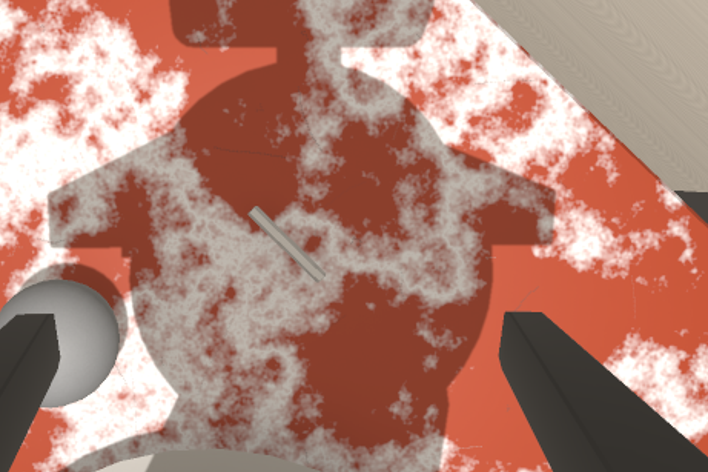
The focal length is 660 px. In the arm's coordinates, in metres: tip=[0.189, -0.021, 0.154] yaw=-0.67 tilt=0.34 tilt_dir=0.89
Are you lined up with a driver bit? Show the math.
Driver bit: at (286, 243)
Going straight down, the gripper lands at: (276, 225)
Error right in the picture ≈ 0.004 m
Error up in the picture ≈ -0.007 m
Picture right, in the arm's axes = (cos(yaw), sin(yaw)) = (cos(-0.67), sin(-0.67)) = (0.784, -0.621)
Picture up, in the arm's axes = (-sin(yaw), cos(yaw)) = (0.621, 0.784)
Move = error right × picture right + error up × picture up = 0.004 × (0.784, -0.621) + (-0.007) × (0.621, 0.784) = (-0.001, -0.008) m
Target = tip + move = (0.189, -0.021) + (-0.001, -0.008) = (0.188, -0.029) m
Length of the move = √((-0.001)² + (-0.008)²) = 0.008 m
Lined up (within 0.02 m)? 0.008 < 0.02, so yes
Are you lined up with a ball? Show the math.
Ball: at (76, 332)
Going straight down, the gripper lands at: (276, 225)
Error right in the picture ≈ -0.067 m
Error up in the picture ≈ -0.031 m
Picture right, in the arm's axes = (cos(yaw), sin(yaw)) = (cos(-0.67), sin(-0.67)) = (0.784, -0.621)
Picture up, in the arm's axes = (-sin(yaw), cos(yaw)) = (0.621, 0.784)
Move = error right × picture right + error up × picture up = -0.067 × (0.784, -0.621) + (-0.031) × (0.621, 0.784) = (-0.072, 0.017) m
Target = tip + move = (0.189, -0.021) + (-0.072, 0.017) = (0.117, -0.004) m
Length of the move = √((-0.072)² + 0.017²) = 0.074 m
Lined up (within 0.02 m)? 0.074 ≥ 0.02, so no
